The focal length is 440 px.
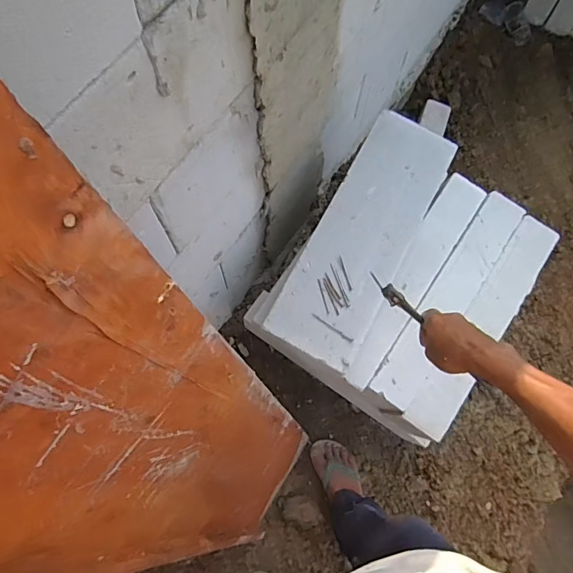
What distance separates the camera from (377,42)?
111.8cm

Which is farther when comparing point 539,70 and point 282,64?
point 539,70

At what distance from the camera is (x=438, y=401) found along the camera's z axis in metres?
1.01

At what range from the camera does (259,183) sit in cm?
94.4

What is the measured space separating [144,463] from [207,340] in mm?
169

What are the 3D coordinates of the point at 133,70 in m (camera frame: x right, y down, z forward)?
(-0.152, -0.214, 0.438)

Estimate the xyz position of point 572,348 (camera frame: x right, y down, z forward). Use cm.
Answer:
(107.6, 23.1, 166.4)

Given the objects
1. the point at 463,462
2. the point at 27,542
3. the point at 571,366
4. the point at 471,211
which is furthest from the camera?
the point at 571,366

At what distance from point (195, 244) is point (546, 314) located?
1330 mm

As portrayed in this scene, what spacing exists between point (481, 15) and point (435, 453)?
1879 mm

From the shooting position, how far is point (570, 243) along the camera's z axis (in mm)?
1707

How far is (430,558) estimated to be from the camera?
491mm

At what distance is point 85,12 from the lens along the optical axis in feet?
1.17

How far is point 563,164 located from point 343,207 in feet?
4.30

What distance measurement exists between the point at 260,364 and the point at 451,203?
726 mm

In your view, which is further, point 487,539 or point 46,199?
point 487,539

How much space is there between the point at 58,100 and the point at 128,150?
0.12 metres

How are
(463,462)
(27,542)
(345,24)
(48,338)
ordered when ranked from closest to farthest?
1. (48,338)
2. (27,542)
3. (345,24)
4. (463,462)

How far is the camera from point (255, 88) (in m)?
0.68

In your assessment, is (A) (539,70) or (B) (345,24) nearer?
(B) (345,24)

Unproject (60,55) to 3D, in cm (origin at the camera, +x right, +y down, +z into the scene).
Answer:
(-18.3, -18.7, 35.8)

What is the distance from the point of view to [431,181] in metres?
1.07

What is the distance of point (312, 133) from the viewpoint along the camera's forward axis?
3.453ft
